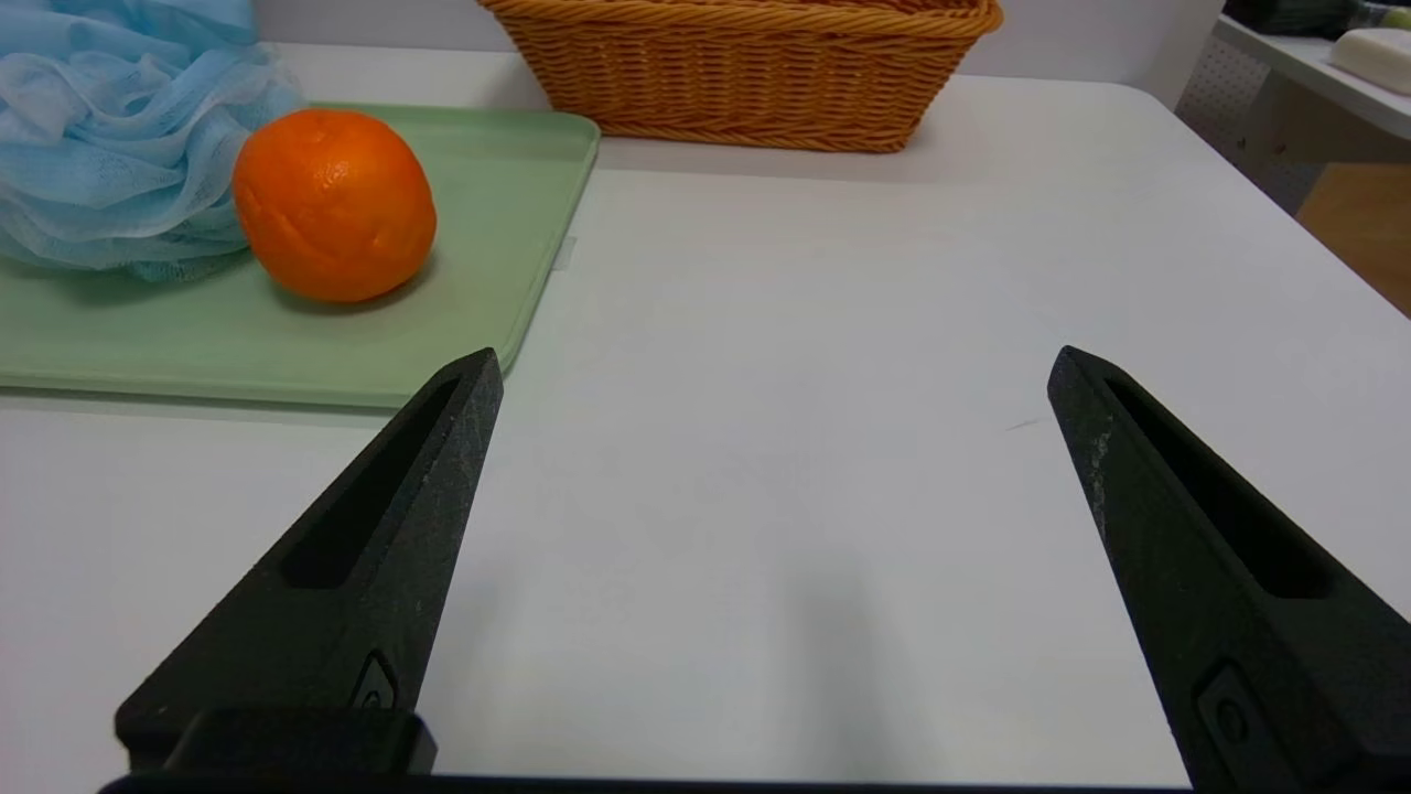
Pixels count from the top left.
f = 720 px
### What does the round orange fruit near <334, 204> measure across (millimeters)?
Approximately 72 millimeters.

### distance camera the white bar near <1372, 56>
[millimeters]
It's roughly 581 millimeters from the lens.

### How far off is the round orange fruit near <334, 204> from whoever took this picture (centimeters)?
The round orange fruit near <334, 204> sits about 26.6 centimeters away.

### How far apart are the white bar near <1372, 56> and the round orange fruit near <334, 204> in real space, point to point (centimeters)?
Just about 77.9 centimeters.

